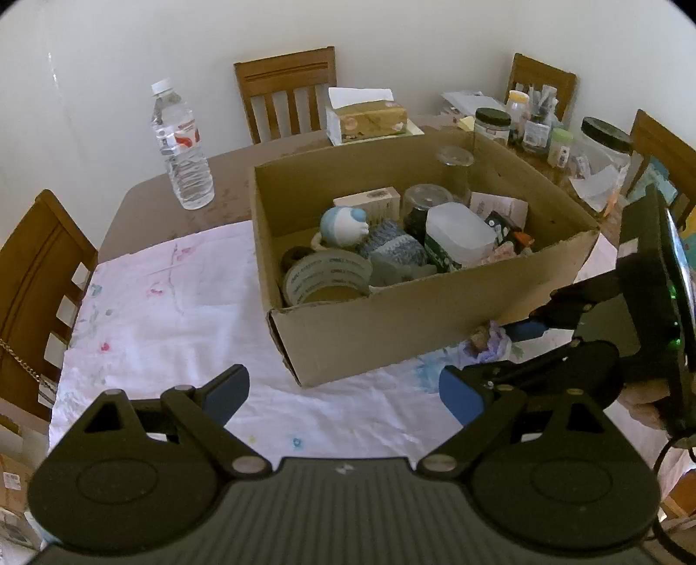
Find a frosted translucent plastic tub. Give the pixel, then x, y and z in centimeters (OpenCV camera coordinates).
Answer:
[459, 235], at (9.7, -4.8, 25.7)

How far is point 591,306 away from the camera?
18.0 centimetres

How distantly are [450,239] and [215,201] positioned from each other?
15.44 inches

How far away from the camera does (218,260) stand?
37.5 centimetres

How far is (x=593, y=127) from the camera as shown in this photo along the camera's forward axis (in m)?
0.320

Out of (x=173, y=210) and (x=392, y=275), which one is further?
(x=173, y=210)

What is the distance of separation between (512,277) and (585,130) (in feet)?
1.160

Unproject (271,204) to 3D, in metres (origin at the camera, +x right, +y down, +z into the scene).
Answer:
(-0.085, -0.102, 0.362)

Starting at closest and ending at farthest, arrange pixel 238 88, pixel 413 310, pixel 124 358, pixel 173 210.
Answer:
pixel 413 310 → pixel 124 358 → pixel 173 210 → pixel 238 88

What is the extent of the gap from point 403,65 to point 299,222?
1173 millimetres

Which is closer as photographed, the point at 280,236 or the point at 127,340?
the point at 127,340

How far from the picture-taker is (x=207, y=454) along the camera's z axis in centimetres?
6.3

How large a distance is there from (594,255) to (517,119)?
446 millimetres

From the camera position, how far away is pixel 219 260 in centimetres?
37.5

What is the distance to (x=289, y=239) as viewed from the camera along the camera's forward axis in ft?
1.293

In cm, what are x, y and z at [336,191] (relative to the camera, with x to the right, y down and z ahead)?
(-1.0, -12.1, 37.5)

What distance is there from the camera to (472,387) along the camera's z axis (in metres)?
0.111

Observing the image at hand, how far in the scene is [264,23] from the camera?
34.17 inches

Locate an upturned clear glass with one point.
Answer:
[455,163]
